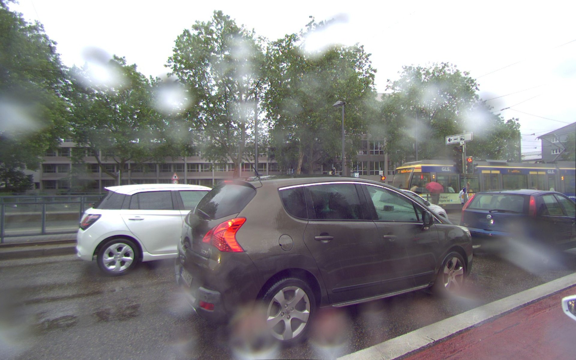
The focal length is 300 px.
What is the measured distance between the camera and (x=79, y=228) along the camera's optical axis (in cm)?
469

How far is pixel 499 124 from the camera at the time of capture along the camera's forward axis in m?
65.6

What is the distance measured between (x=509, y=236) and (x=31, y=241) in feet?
33.0

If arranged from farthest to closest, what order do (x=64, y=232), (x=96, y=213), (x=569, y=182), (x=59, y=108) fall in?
(x=59, y=108) → (x=569, y=182) → (x=64, y=232) → (x=96, y=213)

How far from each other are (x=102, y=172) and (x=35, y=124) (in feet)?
124

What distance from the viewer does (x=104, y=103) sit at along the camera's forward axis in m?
44.7

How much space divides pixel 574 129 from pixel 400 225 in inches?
3182

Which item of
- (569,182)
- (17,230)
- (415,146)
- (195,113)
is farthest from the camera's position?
(415,146)

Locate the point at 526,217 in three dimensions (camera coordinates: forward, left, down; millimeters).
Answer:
(5754, -4612, 671)

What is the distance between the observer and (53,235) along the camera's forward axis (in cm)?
702

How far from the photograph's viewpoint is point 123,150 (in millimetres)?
47803

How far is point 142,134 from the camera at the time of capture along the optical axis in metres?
46.2

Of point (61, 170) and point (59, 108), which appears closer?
point (59, 108)

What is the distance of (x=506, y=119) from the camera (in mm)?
68320

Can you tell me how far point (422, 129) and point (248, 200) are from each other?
47.8 m

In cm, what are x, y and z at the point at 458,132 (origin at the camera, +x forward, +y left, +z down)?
(1607, -914, -259)

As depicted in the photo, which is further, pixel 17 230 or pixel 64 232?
pixel 64 232

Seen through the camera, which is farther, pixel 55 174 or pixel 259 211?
pixel 55 174

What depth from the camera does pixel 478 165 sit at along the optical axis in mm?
19572

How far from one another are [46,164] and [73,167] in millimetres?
11984

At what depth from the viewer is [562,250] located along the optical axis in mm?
5278

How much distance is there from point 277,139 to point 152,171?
2983 centimetres

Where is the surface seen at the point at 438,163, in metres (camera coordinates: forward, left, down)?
(18.69, -9.37, -1.11)
